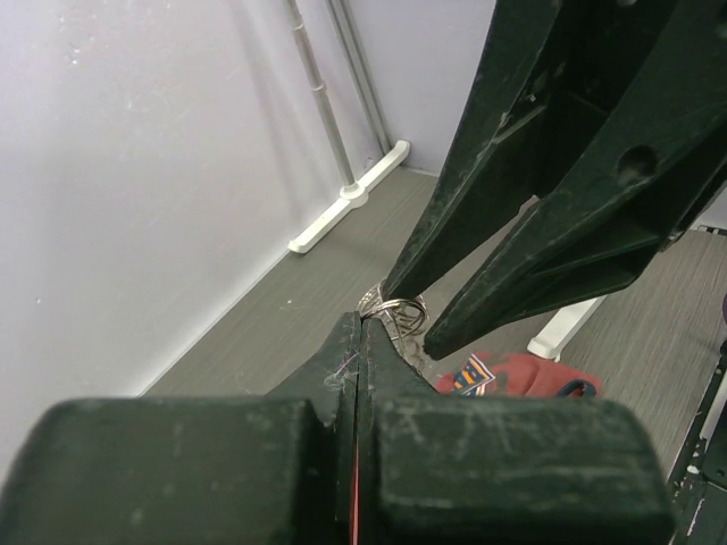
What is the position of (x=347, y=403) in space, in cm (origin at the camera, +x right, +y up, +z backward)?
(-0.3, -2.3, -8.0)

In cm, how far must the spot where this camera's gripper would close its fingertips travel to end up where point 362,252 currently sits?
68.7

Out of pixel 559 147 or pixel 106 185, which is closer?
pixel 559 147

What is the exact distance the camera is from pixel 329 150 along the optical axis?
0.945 meters

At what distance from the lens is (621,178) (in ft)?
0.348

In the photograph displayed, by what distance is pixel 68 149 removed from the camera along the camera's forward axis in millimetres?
613

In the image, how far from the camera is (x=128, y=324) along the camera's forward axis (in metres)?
0.749

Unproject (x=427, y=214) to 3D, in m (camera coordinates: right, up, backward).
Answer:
(0.020, 0.019, -0.141)

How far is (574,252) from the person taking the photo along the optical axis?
0.133m

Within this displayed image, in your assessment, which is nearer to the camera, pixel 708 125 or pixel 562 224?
pixel 708 125

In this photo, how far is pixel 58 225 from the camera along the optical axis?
2.076ft

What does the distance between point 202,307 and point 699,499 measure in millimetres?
768

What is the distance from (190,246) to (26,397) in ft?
1.097

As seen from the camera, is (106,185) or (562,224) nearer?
(562,224)

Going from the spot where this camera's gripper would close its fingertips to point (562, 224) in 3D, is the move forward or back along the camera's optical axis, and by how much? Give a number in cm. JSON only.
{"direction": "back", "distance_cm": 3.4}

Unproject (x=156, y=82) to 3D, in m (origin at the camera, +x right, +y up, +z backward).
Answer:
(-0.314, 0.291, -0.667)

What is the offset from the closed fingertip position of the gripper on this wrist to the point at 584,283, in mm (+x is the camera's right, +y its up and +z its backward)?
(78, 14, -3)

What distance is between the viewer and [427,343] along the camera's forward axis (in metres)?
0.142

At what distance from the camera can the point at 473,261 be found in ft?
2.370

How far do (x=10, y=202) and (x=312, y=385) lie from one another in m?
0.689

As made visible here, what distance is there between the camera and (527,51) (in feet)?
0.384

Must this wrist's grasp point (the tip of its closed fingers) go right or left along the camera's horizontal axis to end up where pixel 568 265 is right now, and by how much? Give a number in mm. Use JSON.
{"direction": "right", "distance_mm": 63}

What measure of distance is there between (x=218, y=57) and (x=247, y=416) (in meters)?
0.810

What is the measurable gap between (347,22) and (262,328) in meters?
0.599

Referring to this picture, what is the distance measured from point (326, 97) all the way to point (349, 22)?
0.188m

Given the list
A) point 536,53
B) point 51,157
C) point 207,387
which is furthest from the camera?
point 207,387

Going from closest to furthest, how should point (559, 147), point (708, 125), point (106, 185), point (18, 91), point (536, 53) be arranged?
point (708, 125)
point (536, 53)
point (559, 147)
point (18, 91)
point (106, 185)
